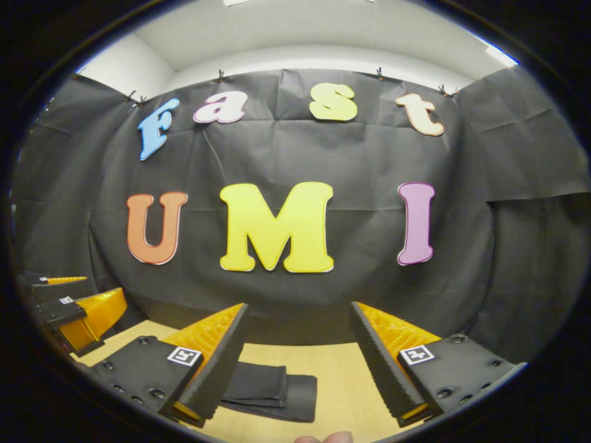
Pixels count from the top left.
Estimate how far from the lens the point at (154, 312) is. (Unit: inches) 22.0 in
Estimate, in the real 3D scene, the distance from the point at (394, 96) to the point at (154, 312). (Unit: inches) 62.2 in
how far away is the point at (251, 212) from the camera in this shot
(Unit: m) 0.605 m
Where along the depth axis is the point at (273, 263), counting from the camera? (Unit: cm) 58.0 cm
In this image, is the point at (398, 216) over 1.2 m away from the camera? no
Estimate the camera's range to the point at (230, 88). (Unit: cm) 72.7 cm
